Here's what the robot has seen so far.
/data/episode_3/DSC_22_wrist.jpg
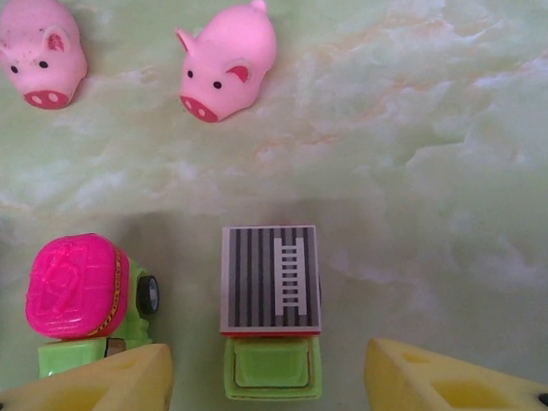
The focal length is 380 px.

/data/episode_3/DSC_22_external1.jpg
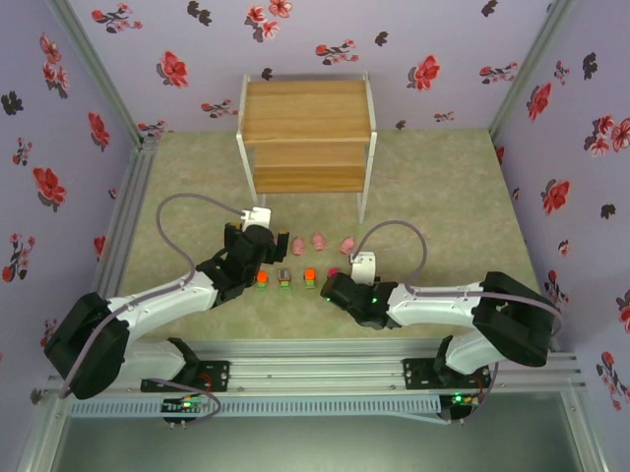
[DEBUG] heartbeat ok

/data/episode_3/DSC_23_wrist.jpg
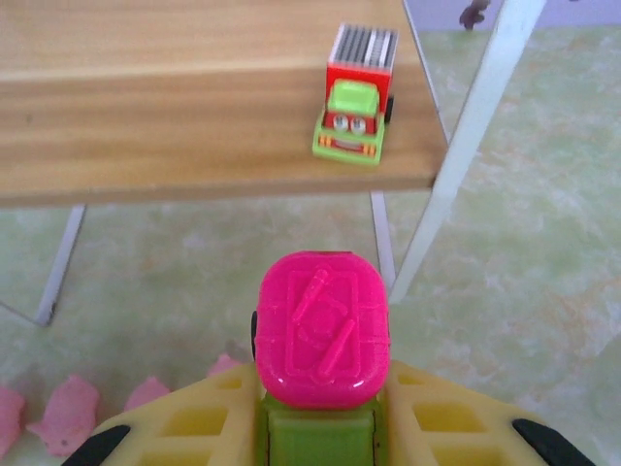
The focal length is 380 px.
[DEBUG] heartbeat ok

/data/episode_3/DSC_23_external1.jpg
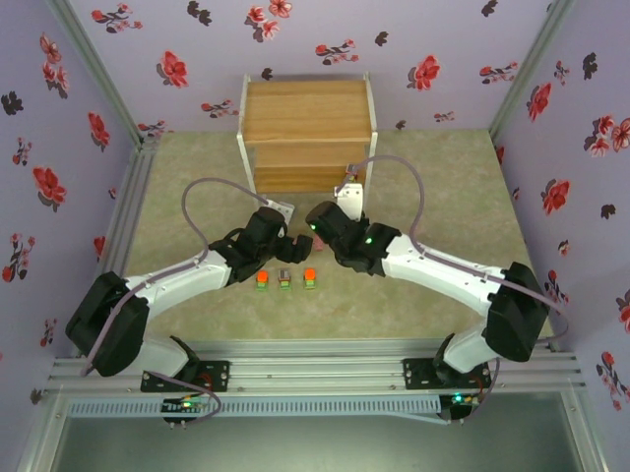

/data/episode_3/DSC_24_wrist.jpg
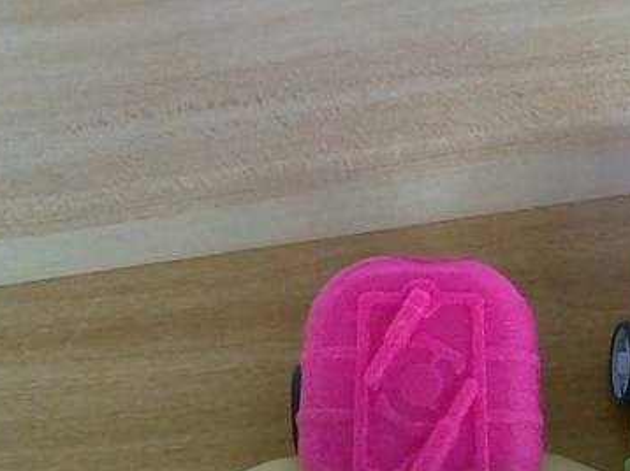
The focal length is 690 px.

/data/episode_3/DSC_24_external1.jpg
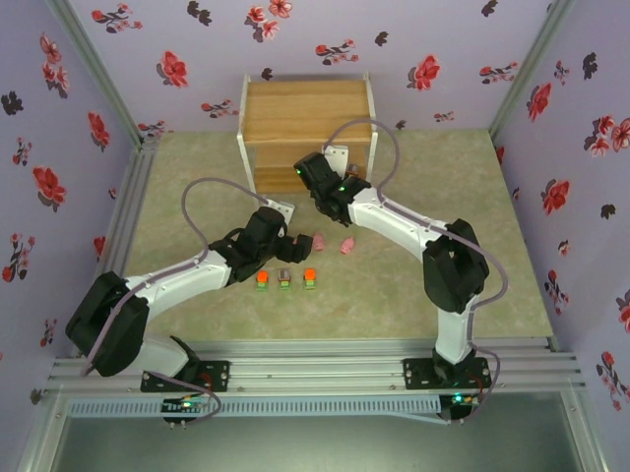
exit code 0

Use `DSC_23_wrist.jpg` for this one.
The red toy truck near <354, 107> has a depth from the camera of 5.9 inches.
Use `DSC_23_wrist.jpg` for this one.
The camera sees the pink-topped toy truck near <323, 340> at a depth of 2.7 inches.
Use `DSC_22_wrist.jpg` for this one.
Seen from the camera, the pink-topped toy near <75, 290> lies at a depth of 4.0 inches.
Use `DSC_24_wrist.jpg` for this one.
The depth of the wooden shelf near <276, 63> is 5.7 inches.
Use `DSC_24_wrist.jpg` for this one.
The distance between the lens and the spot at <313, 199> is 5.1 inches.
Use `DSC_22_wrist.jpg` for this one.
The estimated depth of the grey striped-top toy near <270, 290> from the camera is 3.9 inches.
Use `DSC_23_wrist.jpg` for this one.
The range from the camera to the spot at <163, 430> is 2.6 inches.
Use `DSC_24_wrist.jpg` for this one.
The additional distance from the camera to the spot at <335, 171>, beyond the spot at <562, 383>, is 1.0 inches.
